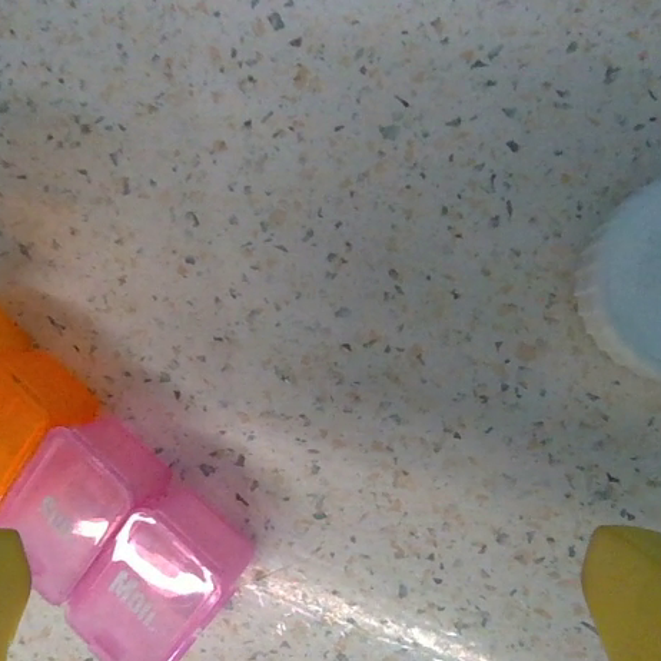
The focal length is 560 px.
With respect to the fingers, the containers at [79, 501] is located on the left.
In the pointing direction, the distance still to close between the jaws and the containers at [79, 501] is 3.4 cm.
